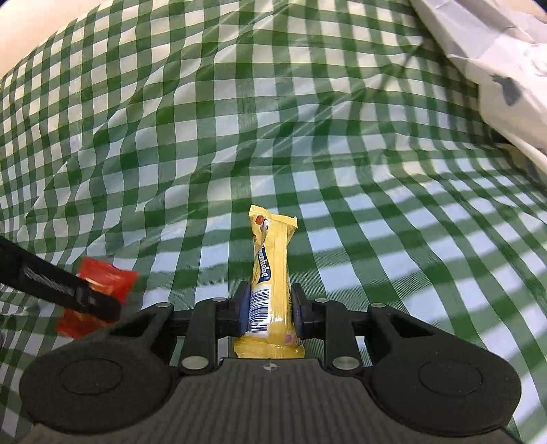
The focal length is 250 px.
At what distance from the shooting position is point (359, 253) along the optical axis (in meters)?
0.236

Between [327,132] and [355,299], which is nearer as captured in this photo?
[355,299]

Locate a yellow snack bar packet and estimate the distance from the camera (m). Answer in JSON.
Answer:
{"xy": [271, 259], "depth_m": 0.143}

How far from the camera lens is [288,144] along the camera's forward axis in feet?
1.129

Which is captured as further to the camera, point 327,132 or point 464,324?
point 327,132

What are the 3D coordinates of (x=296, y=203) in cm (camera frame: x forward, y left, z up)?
(32.2, -3.3, 3.1)

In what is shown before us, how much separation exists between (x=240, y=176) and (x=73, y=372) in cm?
31.5

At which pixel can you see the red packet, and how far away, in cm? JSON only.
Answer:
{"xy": [112, 280], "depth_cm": 17.8}

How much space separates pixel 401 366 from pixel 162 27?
19.32 inches

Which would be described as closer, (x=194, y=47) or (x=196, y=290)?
(x=196, y=290)

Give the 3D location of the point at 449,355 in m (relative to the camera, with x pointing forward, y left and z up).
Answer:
(0.049, -0.047, -0.034)

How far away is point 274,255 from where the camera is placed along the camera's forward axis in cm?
14.5

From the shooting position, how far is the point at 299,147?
34.8cm

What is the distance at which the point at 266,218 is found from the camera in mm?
170

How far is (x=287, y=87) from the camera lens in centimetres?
33.7

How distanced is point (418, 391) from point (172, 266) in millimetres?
259

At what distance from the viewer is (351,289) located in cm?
20.2

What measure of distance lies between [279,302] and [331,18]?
0.445 metres

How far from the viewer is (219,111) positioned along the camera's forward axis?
0.333 metres

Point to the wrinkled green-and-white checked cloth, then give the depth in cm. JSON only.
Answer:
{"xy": [308, 119], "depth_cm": 34.2}
